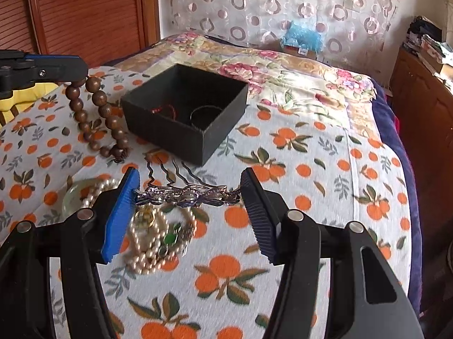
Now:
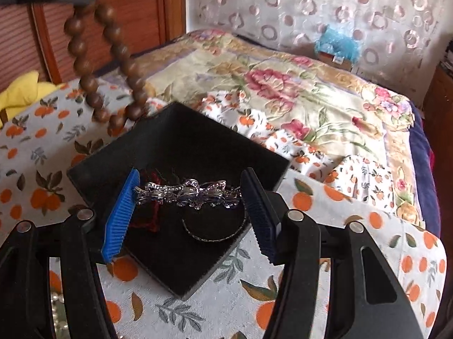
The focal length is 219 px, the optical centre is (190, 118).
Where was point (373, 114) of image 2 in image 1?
[335, 91]
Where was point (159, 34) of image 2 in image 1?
[139, 40]
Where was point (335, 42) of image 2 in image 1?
[299, 36]
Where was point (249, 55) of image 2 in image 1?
[220, 53]
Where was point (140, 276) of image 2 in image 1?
[171, 159]
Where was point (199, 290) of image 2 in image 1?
[209, 161]
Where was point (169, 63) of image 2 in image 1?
[151, 63]
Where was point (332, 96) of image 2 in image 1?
[296, 80]
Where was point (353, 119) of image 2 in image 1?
[316, 95]
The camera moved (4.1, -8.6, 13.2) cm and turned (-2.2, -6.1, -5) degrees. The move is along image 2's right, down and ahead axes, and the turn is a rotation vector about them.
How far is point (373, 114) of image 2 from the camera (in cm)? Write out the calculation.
In image 1: (335, 91)
Lens distortion: too large to triangulate
Depth ≈ 72.0 cm
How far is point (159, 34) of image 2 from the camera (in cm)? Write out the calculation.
In image 1: (139, 40)
Lens distortion: too large to triangulate
Depth ≈ 122.7 cm
